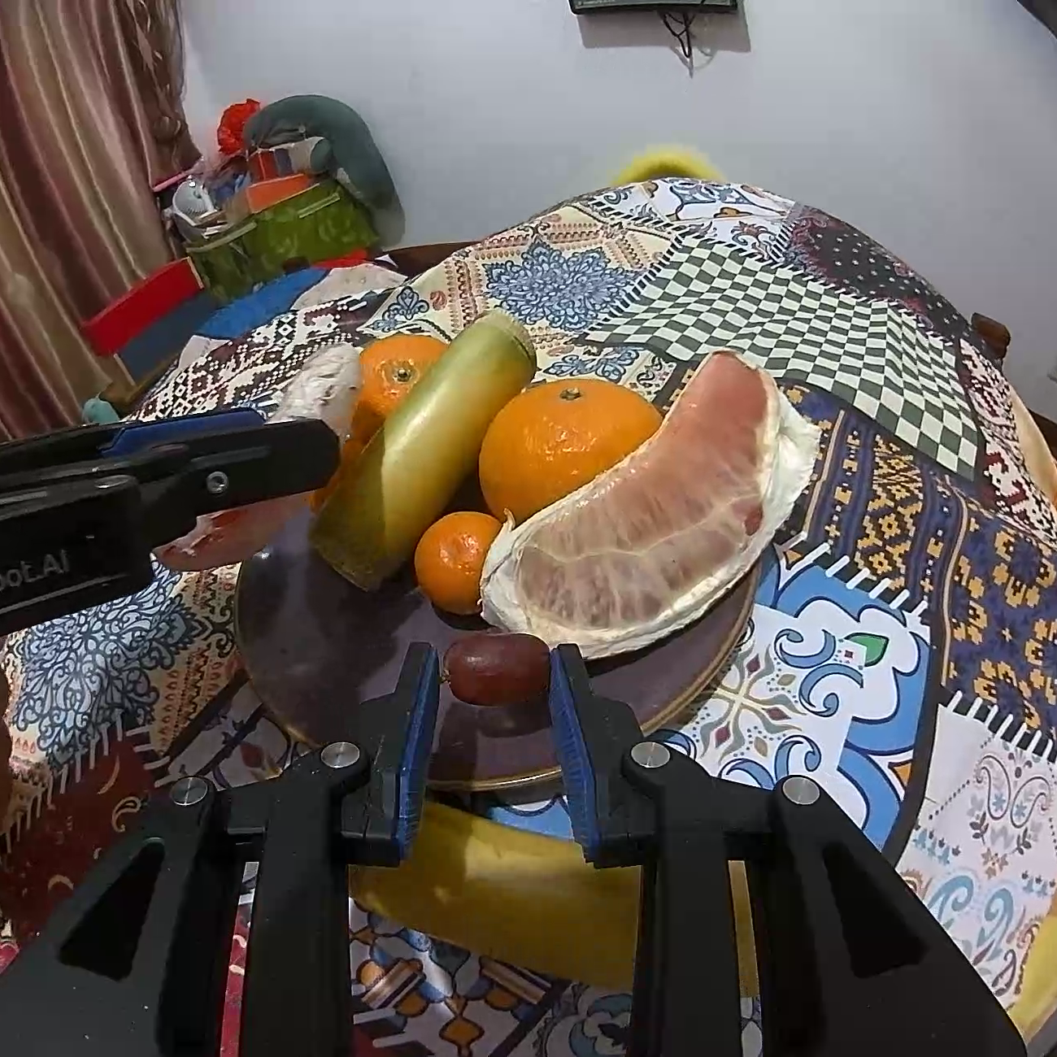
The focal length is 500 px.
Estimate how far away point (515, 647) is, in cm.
11.5
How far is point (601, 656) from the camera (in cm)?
13.5
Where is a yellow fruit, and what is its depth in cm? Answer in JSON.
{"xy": [503, 879], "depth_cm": 8.8}
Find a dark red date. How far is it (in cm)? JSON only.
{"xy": [499, 669], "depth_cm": 11.3}
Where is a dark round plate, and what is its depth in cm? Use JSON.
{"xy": [308, 651], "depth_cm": 16.5}
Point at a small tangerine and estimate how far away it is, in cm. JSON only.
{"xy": [458, 558], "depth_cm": 15.7}
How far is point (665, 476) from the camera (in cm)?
13.4
